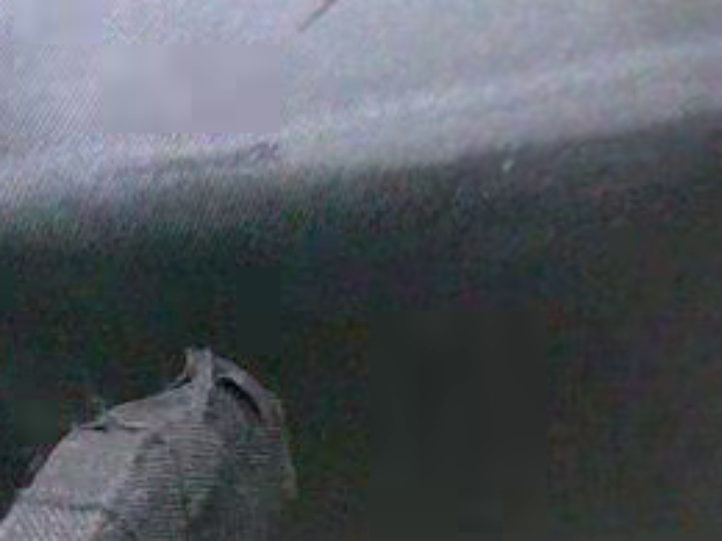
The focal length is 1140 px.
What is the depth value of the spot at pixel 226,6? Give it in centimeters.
23.1 centimeters.
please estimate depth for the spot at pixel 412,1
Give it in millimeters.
Somewhere near 234 millimeters.
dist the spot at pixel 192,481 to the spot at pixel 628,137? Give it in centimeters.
approx 14.5 centimeters
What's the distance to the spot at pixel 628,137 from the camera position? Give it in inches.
That's 8.3 inches.
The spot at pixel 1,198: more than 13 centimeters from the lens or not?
yes
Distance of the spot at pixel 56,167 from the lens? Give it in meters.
That's 0.202 meters.
